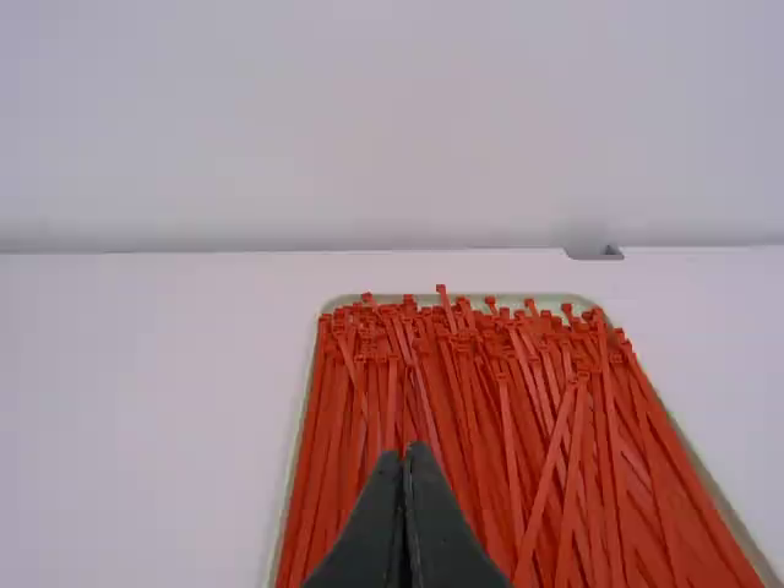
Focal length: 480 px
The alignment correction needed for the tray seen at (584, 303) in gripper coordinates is 18 centimetres right and 13 centimetres down.
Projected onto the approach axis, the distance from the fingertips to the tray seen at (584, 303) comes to 34 centimetres.
